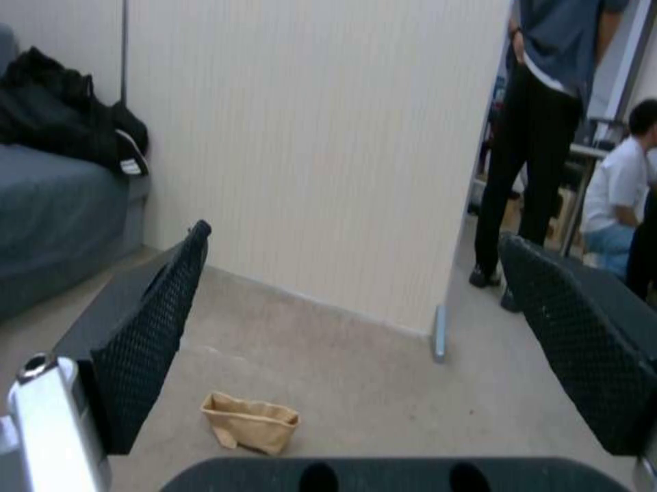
please estimate depth for the surface at <326, 85>
Use a full sentence. From the viewpoint of this photo, the surface at <326, 85> is 1.17 m away.
The surface at <207, 91> from the surface at <399, 65>, distance? Use a full sentence. distance from the surface at <207, 91> to the surface at <399, 65> is roughly 0.69 m
Camera distance of the surface at <207, 91>? Use a full sentence. The depth of the surface at <207, 91> is 1.23 m.
Camera distance of the surface at <199, 93>? Use a full sentence. The scene depth at the surface at <199, 93> is 1.23 m.
Tell me how far into the scene the surface at <399, 65> sits, measured from the camera. Use a full sentence. Relative to the camera, the surface at <399, 65> sits at a depth of 1.13 m.
